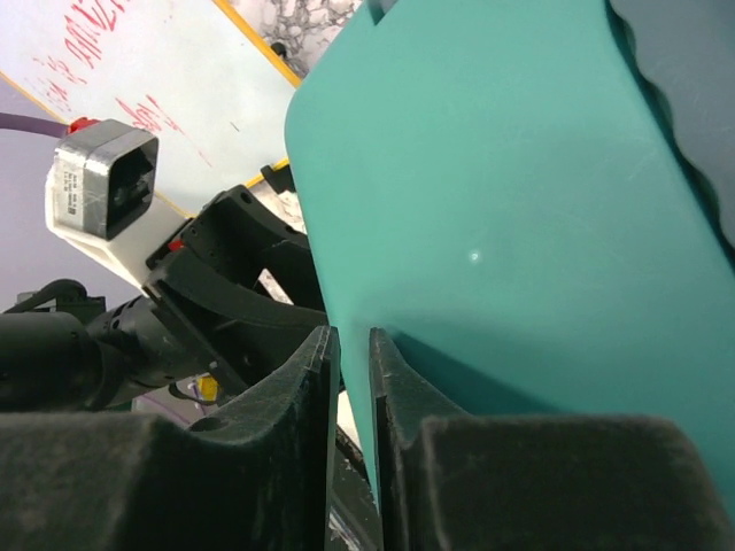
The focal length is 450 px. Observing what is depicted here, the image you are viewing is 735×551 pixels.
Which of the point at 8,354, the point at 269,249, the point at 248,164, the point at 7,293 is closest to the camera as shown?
the point at 8,354

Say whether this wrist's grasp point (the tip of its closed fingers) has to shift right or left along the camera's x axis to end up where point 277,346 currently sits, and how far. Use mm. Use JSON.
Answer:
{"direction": "left", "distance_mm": 38}

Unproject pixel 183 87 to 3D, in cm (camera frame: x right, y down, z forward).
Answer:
(-17.1, -17.4, 40.7)

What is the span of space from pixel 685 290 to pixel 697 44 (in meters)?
0.046

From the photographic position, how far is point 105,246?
194mm

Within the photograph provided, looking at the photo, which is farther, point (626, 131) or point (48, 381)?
point (48, 381)

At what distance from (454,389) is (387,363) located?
3.1cm

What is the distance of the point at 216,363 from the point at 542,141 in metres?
0.167

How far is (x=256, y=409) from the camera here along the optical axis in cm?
8.1

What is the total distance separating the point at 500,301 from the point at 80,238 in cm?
17.7

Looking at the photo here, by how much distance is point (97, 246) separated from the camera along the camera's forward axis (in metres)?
0.194

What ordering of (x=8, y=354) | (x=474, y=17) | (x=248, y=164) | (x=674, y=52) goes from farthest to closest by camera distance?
(x=248, y=164) > (x=8, y=354) > (x=474, y=17) > (x=674, y=52)

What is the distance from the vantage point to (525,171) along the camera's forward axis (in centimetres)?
11.1

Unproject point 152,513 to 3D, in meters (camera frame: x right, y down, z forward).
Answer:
(-0.018, 0.019, 0.037)

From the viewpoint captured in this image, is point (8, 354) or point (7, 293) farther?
point (7, 293)

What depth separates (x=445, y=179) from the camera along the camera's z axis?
129mm

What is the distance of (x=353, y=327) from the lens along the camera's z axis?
16.2 cm

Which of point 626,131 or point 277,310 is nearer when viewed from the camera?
point 626,131

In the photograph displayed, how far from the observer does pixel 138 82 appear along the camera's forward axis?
42.4cm

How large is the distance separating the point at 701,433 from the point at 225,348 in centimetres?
17.8

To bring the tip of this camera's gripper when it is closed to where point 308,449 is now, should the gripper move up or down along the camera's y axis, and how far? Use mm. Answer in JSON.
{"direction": "down", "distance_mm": 17}

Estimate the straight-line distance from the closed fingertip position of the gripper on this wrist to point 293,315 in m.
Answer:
0.067

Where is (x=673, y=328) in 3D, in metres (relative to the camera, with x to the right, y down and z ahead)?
(0.060, 0.010, 0.088)

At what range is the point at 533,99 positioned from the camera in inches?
4.29

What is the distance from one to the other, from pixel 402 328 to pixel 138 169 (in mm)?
141

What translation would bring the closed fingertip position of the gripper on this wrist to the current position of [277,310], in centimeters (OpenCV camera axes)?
(-3.7, -0.5, 5.8)

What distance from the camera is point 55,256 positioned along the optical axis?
73.6 centimetres
